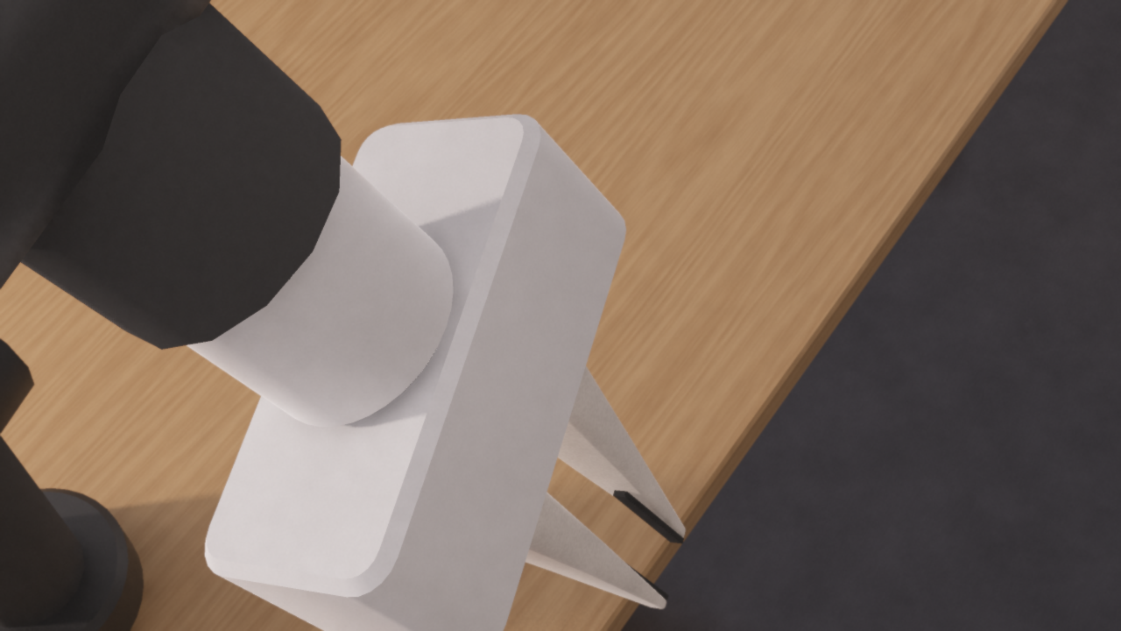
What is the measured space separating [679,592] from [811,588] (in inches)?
5.48

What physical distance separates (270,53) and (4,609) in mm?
405

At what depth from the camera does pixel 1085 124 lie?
1916 mm

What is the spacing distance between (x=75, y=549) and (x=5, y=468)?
0.306 feet

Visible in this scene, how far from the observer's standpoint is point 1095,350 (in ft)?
5.68

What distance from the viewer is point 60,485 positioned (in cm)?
78.9

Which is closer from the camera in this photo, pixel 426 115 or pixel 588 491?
pixel 588 491

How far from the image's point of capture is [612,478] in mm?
392

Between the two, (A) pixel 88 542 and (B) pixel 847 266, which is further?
(B) pixel 847 266

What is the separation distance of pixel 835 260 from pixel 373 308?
590 mm

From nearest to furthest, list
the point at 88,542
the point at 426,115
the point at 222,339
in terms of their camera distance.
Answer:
the point at 222,339, the point at 88,542, the point at 426,115

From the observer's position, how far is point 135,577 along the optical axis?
29.04 inches

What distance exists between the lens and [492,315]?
1.018 ft

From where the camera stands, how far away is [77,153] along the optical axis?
0.23 meters

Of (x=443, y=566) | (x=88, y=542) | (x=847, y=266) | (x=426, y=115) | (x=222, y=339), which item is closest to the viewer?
(x=222, y=339)

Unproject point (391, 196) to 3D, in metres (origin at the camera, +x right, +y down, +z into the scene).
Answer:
(-0.038, -0.026, 0.335)

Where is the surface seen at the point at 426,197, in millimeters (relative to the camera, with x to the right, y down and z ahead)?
(-29, -26, 329)

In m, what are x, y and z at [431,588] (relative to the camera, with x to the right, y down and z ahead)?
(-0.025, 0.054, 0.296)

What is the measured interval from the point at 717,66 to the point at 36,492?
0.48 meters

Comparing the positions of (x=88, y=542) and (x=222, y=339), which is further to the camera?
(x=88, y=542)

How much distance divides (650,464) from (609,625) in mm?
90

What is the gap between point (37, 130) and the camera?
0.696 ft

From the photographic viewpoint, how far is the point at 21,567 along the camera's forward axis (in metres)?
0.67
